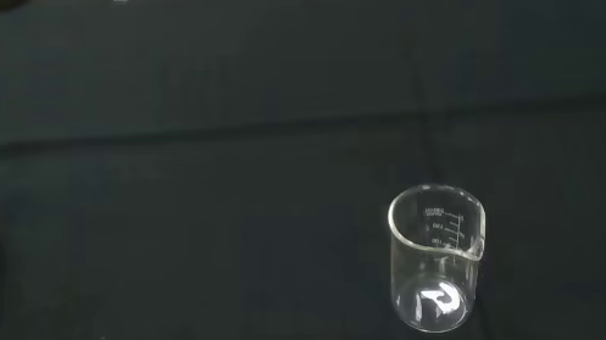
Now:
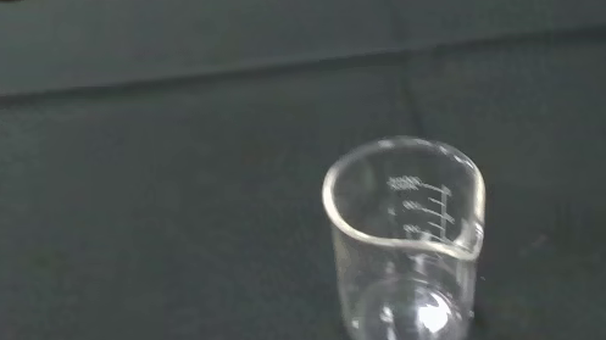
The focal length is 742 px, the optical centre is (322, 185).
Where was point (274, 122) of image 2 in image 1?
[334, 162]
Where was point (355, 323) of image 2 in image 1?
[397, 301]
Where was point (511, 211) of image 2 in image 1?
[500, 232]
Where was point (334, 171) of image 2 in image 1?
[394, 202]
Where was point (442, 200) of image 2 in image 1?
[458, 223]
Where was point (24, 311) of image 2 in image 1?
[176, 287]
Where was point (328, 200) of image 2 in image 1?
[390, 219]
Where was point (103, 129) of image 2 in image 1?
[210, 163]
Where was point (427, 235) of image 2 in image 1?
[447, 246]
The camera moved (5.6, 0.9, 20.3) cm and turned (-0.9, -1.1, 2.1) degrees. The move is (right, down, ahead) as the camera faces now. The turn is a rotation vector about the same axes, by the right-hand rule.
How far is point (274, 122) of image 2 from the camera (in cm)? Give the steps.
In image 1: (334, 162)
Lens distortion: small
Without the rotation = (334, 162) rotated by (0.9, 1.1, -2.1) degrees = (347, 150)
Disparity in x = 347 − 274 = 73 px
Pixels from centre = 347 − 322 = 25 px
Depth = (focal length × move right − pixels from centre × move ahead) ÷ disparity = (742 × 5.6 − 25 × 20.3) ÷ 73 = (4155.2 − 507.5) ÷ 73 = 3647.7 ÷ 73 = 50.0 cm
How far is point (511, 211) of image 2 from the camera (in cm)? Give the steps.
In image 1: (500, 232)
Lens distortion: small
Without the rotation = (500, 232) rotated by (0.9, 1.1, -2.1) degrees = (516, 214)
Disparity in x = 516 − 511 = 5 px, too small to triangulate
Depth ≈ 43.4 cm
